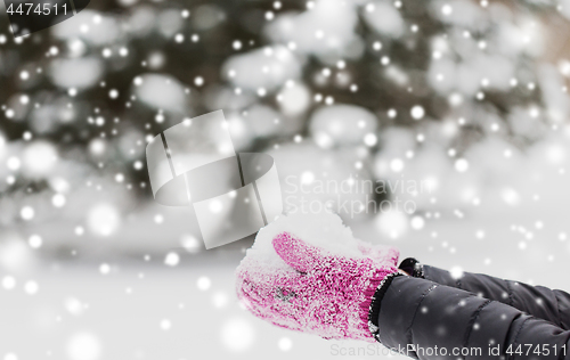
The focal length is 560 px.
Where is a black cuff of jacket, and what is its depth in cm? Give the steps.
Pixel: (377, 302)
Edge pixels: (372, 334), (389, 273)
Apparent size = sqrt((389 - 372)^2 + (334 - 273)^2) = 63 px
Actual size: about 7.9 cm
Depth = focal length * actual size / apparent size = 560 * 7.9 / 63 = 70.2 cm
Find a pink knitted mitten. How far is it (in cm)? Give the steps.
Pixel: (316, 287)
Edge pixels: (237, 288), (397, 270)
Apparent size = sqrt((397 - 237)^2 + (288 - 270)^2) = 161 px
Actual size: about 21.1 cm
Depth = focal length * actual size / apparent size = 560 * 21.1 / 161 = 73.4 cm
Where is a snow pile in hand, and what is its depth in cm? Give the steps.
Pixel: (309, 234)
Edge pixels: (247, 250), (351, 232)
Apparent size = sqrt((351 - 247)^2 + (250 - 232)^2) = 106 px
Actual size: about 15.3 cm
Depth = focal length * actual size / apparent size = 560 * 15.3 / 106 = 80.8 cm
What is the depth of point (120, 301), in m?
1.120
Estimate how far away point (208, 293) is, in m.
1.156
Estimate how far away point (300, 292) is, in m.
0.728
